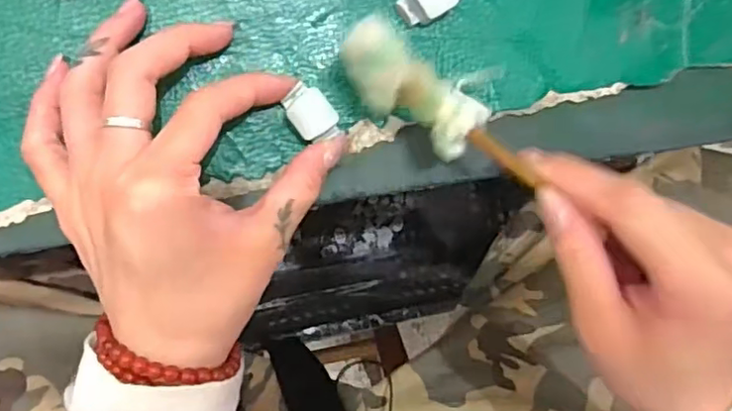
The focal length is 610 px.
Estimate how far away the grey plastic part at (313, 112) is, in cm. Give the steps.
Edge pixels: (296, 84), (333, 133)
Physical size ~ 2.5 cm
Size in the image = sqrt((333 - 296)**2 + (133 - 84)**2) = 61 px
Distance from the camera = focal length * physical size / size in the image = 610 * 2.5 / 61 = 25.0 cm
